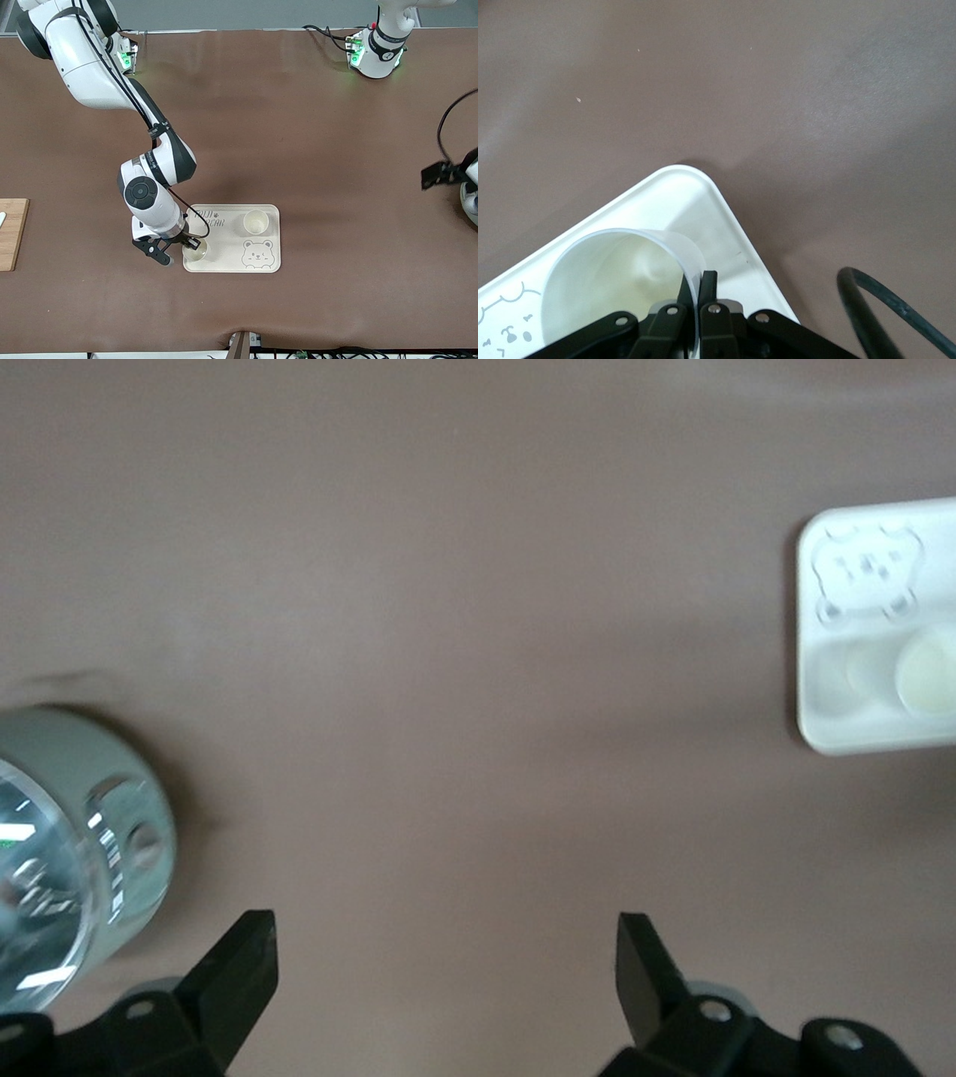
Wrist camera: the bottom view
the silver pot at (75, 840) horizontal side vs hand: left
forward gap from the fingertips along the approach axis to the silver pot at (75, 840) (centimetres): 26.0
